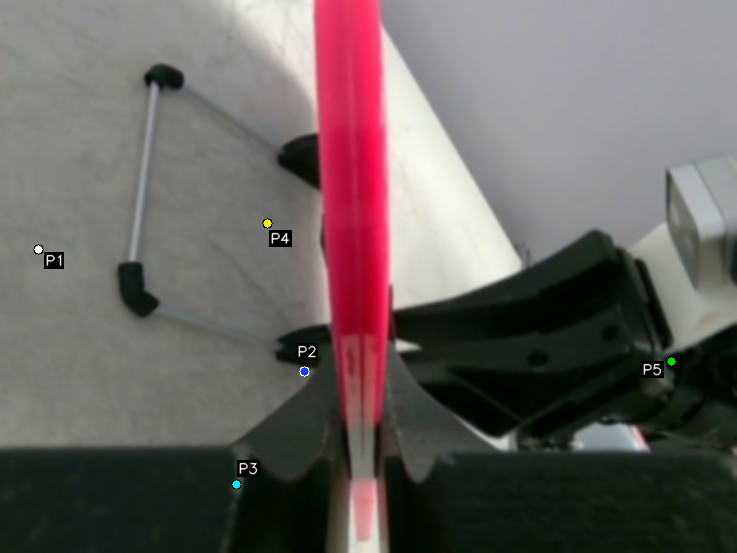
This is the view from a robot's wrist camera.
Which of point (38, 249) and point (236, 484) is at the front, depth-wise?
Point (236, 484) is closest.
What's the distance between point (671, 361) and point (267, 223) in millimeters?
Approximately 242 mm.
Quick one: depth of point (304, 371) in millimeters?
Looks like 326 mm.
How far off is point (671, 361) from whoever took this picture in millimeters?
The camera is 263 mm from point (671, 361).
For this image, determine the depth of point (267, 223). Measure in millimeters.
Estimated at 350 mm.
